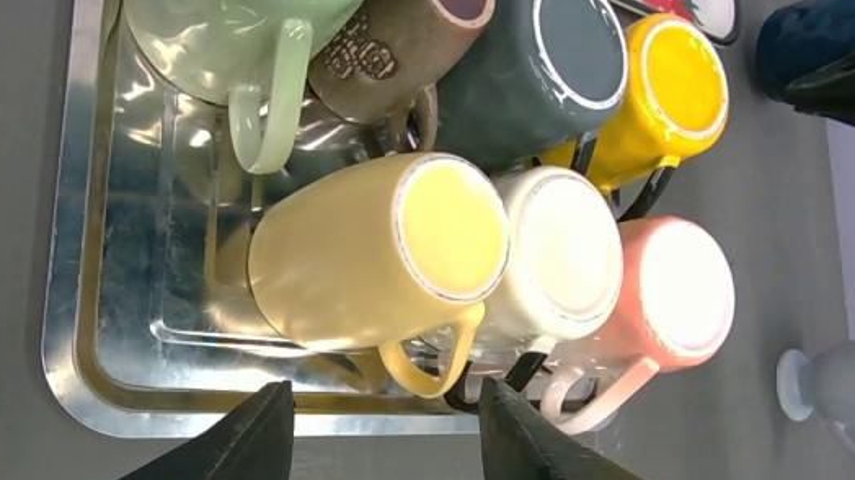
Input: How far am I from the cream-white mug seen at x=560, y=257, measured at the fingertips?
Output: Around 17 centimetres to the cream-white mug seen at x=560, y=257.
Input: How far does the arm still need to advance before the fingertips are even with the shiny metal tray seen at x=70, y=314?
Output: Still 8 centimetres.
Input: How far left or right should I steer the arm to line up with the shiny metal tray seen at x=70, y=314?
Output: Should be 12 centimetres left.
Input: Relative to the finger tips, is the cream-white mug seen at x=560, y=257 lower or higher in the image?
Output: In the image, the cream-white mug seen at x=560, y=257 appears higher than the finger tips.
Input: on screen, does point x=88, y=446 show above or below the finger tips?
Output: In the picture, point x=88, y=446 is below the finger tips.
